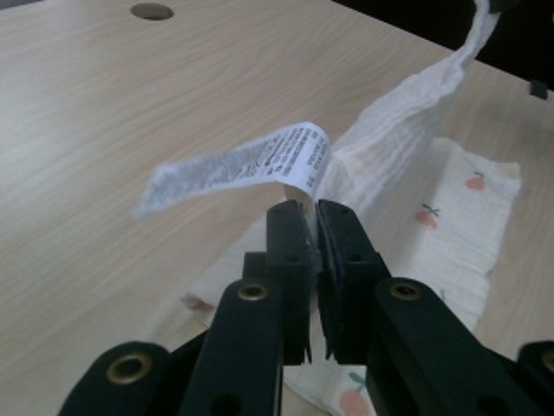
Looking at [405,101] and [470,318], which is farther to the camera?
[470,318]

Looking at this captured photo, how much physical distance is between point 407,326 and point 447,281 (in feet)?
0.690

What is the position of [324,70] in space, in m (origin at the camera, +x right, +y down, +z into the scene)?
(0.052, -0.152, 0.414)

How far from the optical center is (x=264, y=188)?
0.277 m

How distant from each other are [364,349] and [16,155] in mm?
276

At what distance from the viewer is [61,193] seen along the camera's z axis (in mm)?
242

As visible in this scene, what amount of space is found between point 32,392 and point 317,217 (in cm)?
15.8

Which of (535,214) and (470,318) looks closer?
(470,318)

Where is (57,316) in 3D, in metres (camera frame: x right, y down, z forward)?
(-0.113, 0.056, 0.191)

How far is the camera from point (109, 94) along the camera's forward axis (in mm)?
321

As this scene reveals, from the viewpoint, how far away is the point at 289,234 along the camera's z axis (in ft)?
0.291

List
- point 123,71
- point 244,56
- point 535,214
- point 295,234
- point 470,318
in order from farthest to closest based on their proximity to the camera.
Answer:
1. point 244,56
2. point 123,71
3. point 535,214
4. point 470,318
5. point 295,234

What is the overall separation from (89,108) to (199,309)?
0.202 m

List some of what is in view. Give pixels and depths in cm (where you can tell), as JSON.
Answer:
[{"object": "printed care label", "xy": [239, 170]}, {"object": "cloth", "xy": [425, 111], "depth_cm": 19.5}]

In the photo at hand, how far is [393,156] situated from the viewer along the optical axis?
17.8 cm

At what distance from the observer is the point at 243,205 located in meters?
0.263

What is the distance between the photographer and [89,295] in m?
0.201

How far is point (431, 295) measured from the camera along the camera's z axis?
2.76 inches
